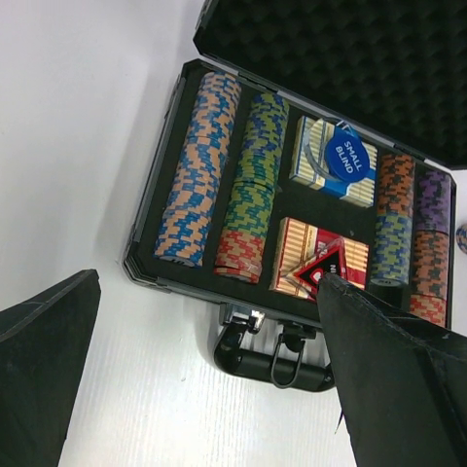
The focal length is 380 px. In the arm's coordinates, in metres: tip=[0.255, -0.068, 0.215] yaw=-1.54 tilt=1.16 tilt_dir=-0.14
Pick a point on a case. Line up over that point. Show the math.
Case: at (411, 72)
Spot straight below the gripper: (127, 312)
Error right in the image ≈ 0.228 m
Error up in the image ≈ 0.212 m
Image right, in the arm's axes = (cos(yaw), sin(yaw)) = (cos(-1.54), sin(-1.54)) = (0.031, -1.000)
Image up, in the arm's axes = (-sin(yaw), cos(yaw)) = (1.000, 0.031)
Move = error right × image right + error up × image up = 0.228 × (0.031, -1.000) + 0.212 × (1.000, 0.031) = (0.219, -0.221) m
New position = tip + move = (0.255, -0.068) + (0.219, -0.221) = (0.474, -0.289) m
Distance to move = √(0.219² + (-0.221)²) = 0.311 m
Lined up already (within 0.02 m)? 0.311 ≥ 0.02, so no
